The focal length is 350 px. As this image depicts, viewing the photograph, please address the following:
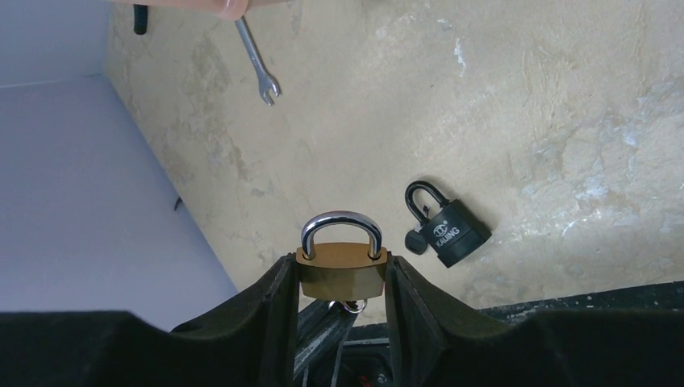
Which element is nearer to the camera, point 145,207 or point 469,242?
point 469,242

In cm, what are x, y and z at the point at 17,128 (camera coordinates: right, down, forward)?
(-64.0, -13.5, 67.0)

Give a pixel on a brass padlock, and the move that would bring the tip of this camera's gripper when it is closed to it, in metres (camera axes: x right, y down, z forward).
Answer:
[340,271], offset (-0.001, 0.006, 0.006)

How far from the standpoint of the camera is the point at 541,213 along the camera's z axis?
29.6cm

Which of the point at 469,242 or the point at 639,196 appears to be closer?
the point at 639,196

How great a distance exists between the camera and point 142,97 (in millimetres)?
699

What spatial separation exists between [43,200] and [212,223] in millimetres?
308

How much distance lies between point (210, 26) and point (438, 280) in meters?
0.445

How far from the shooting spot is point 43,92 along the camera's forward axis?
0.718 meters

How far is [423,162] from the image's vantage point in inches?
13.73

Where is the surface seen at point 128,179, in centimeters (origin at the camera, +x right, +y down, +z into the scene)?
(-47.6, -4.1, 75.4)

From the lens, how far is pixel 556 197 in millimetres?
284

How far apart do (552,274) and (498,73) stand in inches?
7.18

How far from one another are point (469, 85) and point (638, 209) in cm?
15.5

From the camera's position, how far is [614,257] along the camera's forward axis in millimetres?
274

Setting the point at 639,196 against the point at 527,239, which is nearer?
the point at 639,196

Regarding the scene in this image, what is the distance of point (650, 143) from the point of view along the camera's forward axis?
23.3 cm

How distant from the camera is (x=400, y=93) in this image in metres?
0.336
